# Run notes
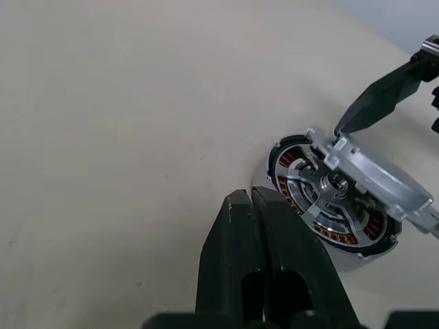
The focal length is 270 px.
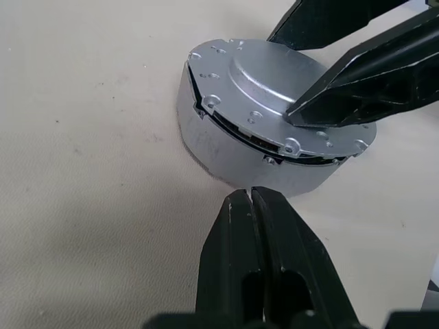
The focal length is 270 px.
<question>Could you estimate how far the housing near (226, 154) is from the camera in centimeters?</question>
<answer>about 11.8 cm</answer>
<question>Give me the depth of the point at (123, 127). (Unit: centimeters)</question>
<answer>about 13.6 cm</answer>
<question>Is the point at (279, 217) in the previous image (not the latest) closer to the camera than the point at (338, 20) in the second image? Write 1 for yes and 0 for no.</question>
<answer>1</answer>
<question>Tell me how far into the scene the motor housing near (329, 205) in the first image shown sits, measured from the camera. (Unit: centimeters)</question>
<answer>about 15.3 cm</answer>
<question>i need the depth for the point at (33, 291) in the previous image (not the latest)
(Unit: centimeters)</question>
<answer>about 9.7 cm</answer>
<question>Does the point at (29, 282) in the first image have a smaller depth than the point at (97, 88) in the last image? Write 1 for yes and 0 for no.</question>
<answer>1</answer>
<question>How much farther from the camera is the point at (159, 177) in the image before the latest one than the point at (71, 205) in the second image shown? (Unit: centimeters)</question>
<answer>3.8 cm</answer>
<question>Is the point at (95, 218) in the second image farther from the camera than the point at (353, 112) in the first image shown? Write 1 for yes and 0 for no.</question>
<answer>0</answer>
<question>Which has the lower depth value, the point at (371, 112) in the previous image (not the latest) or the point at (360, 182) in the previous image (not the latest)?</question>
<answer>the point at (360, 182) in the previous image (not the latest)</answer>
